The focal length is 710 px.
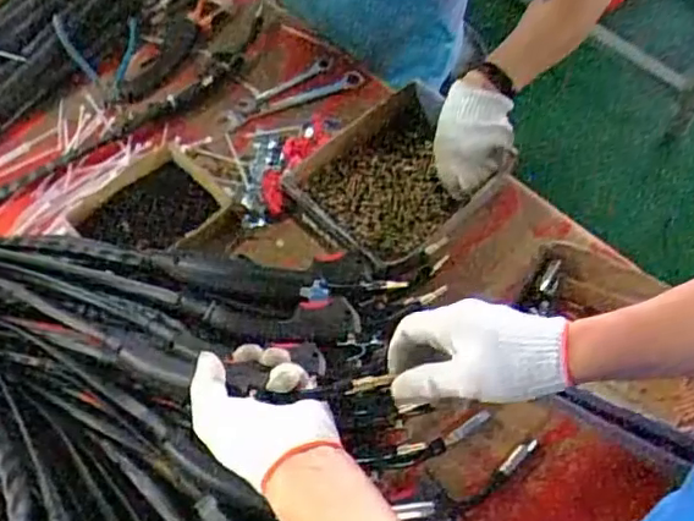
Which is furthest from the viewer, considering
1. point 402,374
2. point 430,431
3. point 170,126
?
point 170,126

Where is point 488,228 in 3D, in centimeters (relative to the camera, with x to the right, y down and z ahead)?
(18.1, -4.2, 91.6)

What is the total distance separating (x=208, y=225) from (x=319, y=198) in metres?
0.145

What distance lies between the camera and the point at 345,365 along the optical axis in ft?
2.437

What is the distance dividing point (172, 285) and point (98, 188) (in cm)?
24.4

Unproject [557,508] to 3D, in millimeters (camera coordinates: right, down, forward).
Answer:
(226, 265, 765)

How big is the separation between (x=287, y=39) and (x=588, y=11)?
444mm

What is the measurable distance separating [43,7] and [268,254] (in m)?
0.492

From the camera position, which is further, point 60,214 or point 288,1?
point 288,1

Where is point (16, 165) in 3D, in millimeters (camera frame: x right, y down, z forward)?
(-445, -127, 961)

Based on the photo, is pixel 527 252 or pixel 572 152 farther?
pixel 572 152

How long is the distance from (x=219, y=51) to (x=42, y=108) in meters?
0.267

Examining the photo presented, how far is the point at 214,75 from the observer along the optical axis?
1.059 metres

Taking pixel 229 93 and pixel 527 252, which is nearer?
pixel 527 252

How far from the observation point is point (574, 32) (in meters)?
0.939

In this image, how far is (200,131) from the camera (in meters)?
1.000

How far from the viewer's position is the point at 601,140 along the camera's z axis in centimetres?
101.2

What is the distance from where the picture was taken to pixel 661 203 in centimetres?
109.0

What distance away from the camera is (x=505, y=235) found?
912 mm

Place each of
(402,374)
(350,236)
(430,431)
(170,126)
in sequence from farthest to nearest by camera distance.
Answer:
(170,126) > (350,236) > (430,431) > (402,374)

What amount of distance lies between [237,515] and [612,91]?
2.376 ft

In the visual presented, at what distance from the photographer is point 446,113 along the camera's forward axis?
894 mm

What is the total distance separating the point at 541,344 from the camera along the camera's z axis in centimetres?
54.1
